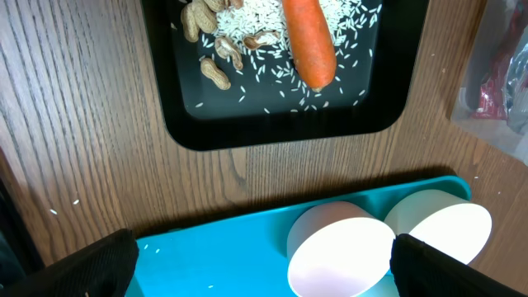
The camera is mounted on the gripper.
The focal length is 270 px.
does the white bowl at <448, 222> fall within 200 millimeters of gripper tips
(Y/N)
N

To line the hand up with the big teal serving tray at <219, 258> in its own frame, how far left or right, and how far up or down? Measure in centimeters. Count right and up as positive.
[-5.1, -17.0]

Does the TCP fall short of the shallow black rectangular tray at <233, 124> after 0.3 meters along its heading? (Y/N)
N

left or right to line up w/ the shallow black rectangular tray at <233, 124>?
left

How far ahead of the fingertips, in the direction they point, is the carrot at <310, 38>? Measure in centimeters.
13.1

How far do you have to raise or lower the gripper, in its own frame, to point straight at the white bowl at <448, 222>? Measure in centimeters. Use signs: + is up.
-12.1

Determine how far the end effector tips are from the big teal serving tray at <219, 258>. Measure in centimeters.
22.9

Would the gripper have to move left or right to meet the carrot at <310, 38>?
right

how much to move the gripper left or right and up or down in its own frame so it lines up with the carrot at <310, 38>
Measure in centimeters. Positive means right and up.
[3.2, 6.0]

